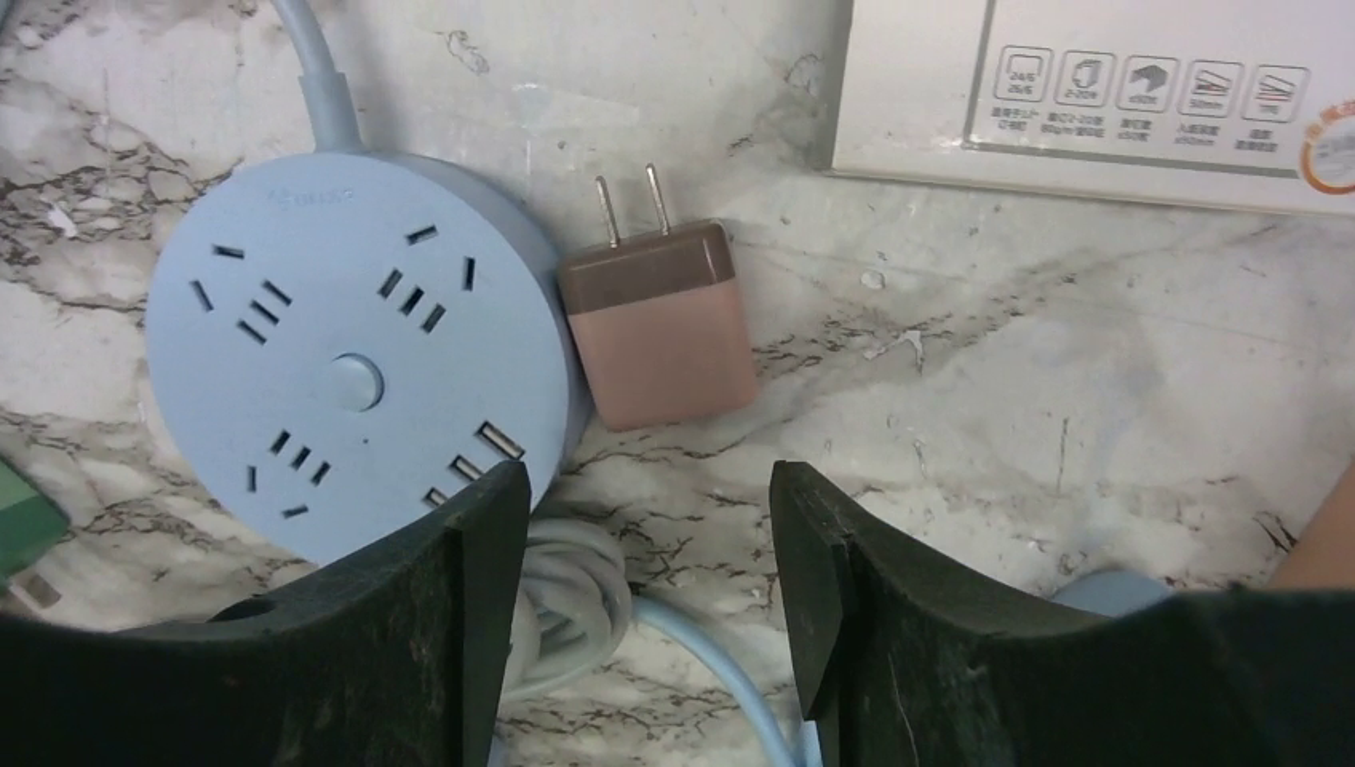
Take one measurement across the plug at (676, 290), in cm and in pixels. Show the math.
Real span ~ 4.0 cm
Endpoints: (567, 314), (736, 278)
Span in pixels = sqrt((736 - 567)**2 + (314 - 278)**2) = 173 px
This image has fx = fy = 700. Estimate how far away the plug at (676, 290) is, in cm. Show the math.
Distance from the camera = focal length * real span / span in pixels = 700 * 4.0 / 173 = 16.2 cm
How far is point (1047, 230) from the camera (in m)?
0.175
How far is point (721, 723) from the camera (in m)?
0.224
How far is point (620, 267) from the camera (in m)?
0.159
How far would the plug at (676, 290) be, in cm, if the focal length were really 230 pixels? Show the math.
Distance from the camera = focal length * real span / span in pixels = 230 * 4.0 / 173 = 5.3 cm
